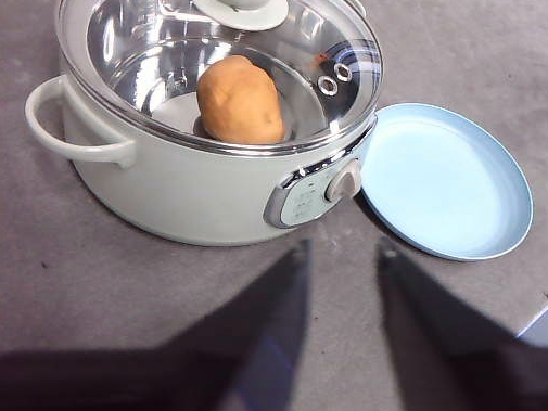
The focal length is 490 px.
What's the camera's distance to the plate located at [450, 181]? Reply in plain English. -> Roughly 21.0 in from the viewpoint.
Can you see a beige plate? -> No
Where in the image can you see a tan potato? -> [240, 101]
